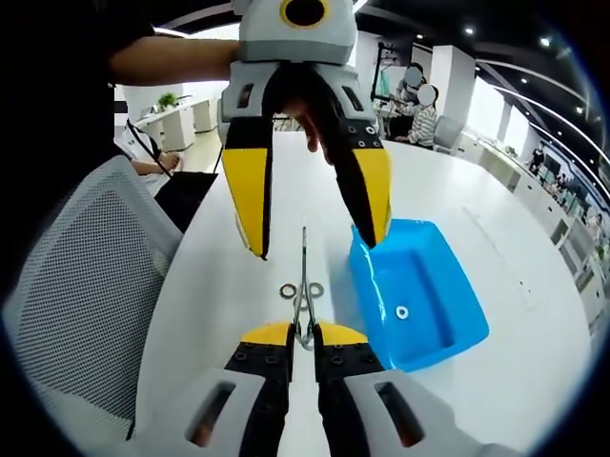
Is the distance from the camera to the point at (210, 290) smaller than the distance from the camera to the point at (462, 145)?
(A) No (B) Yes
B
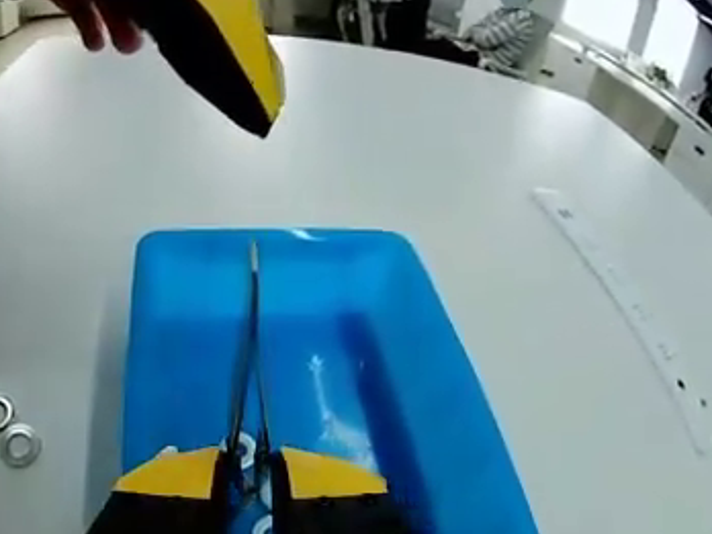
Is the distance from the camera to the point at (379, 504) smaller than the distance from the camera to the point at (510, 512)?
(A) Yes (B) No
A
